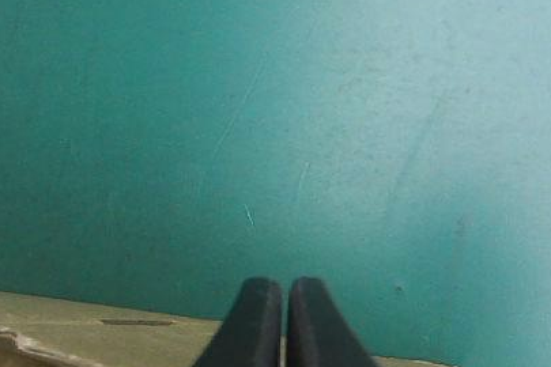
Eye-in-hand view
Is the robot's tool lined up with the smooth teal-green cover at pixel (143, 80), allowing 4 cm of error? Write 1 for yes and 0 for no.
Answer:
0
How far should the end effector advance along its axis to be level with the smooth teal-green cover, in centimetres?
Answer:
21.4
